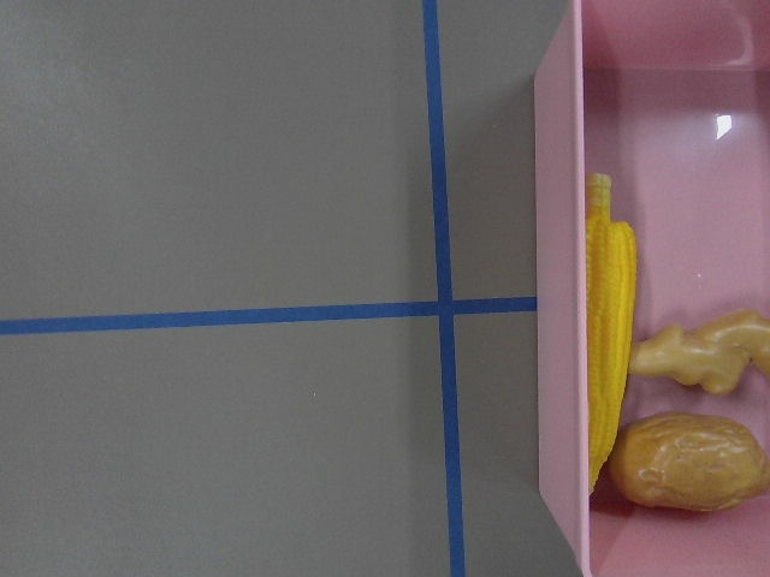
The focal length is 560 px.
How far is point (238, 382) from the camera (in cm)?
37.8
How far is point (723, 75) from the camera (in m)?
0.391
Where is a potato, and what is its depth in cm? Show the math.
Location: (671, 459)
Edges: (686, 508), (694, 415)
Size in pixels = √((694 − 686)² + (508 − 415)²) = 93 px
Actual size ≈ 5.7 cm
Distance from the camera = focal length × actual size ÷ size in pixels = 560 × 5.7 ÷ 93 = 34.3 cm
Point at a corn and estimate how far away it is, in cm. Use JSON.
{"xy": [610, 241], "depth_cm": 33.7}
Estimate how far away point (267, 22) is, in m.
0.383
